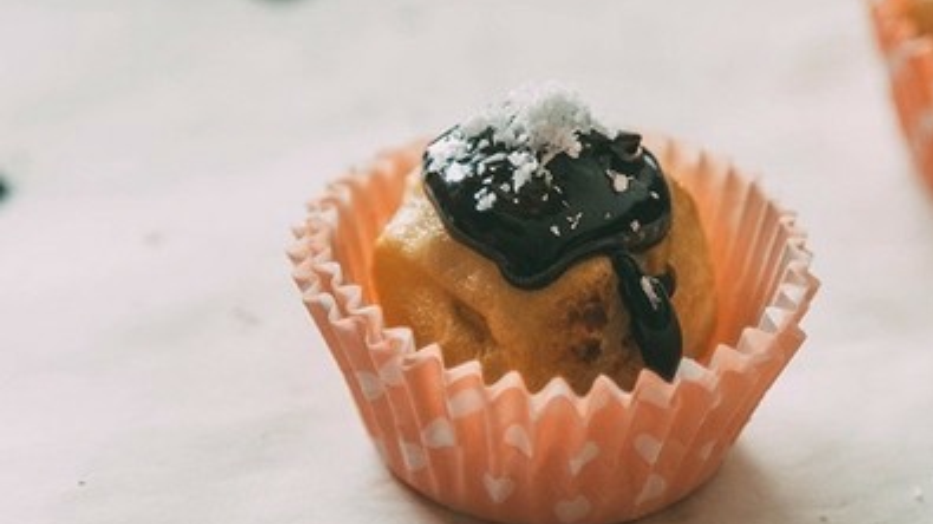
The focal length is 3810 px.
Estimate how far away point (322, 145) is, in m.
0.383
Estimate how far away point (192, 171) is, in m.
0.378
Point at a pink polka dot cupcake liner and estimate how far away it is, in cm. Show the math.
Position in the image: (556, 423)
Edge pixels: (343, 367), (787, 362)
Size in pixels = sqrt((787 - 343)^2 + (367 - 362)^2) = 444 px
Real size: about 3.9 cm
Depth = focal length * real size / size in pixels = 3810 * 3.9 / 444 = 33.5 cm
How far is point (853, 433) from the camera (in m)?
0.349
